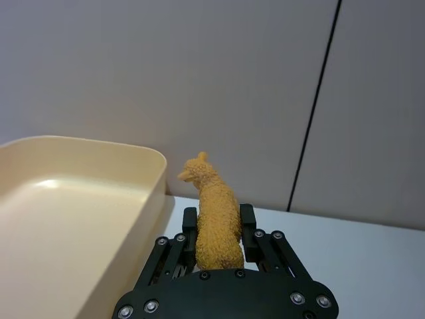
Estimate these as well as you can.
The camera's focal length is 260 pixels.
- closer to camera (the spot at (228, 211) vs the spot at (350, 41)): the spot at (228, 211)
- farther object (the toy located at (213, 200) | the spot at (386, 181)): the spot at (386, 181)
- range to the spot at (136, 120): 38.6 cm
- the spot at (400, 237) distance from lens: 39.3 cm
